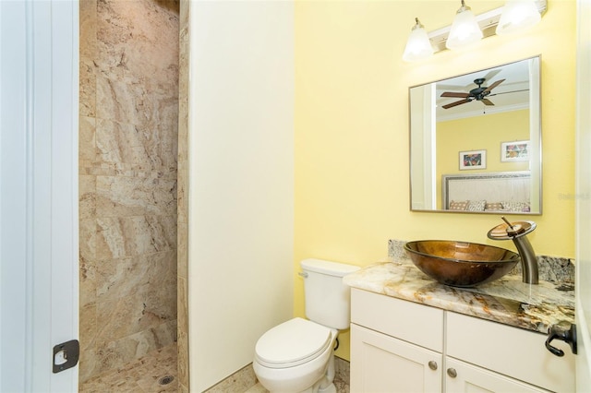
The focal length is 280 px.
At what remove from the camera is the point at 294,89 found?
7.27ft

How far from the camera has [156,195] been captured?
2.29 m

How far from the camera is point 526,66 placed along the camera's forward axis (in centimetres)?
127

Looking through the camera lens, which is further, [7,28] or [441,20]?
[441,20]

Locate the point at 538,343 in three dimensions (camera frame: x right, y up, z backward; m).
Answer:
(0.78, -0.47, -0.89)

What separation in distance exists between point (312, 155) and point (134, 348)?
2.02 m

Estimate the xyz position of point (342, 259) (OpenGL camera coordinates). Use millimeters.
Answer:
(322, -436, -1898)

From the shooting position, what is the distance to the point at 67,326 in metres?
0.55

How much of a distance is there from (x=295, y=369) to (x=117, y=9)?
8.93 feet

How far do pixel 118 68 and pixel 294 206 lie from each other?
1686mm

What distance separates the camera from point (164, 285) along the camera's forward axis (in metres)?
2.33

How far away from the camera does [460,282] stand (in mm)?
1110

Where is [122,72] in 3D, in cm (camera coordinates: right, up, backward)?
(-132, 94, -209)

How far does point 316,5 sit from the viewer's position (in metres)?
2.07

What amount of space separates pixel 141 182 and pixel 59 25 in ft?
6.07

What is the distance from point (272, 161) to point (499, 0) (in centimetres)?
153

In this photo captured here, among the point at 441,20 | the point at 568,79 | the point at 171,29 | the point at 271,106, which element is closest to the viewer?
the point at 568,79

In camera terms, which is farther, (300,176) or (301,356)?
(300,176)

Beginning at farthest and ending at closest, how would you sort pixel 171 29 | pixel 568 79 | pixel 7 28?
pixel 171 29, pixel 568 79, pixel 7 28

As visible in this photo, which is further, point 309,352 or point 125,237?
point 125,237

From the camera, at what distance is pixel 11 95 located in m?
0.48

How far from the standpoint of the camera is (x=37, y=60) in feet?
1.66

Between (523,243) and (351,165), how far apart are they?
3.27ft
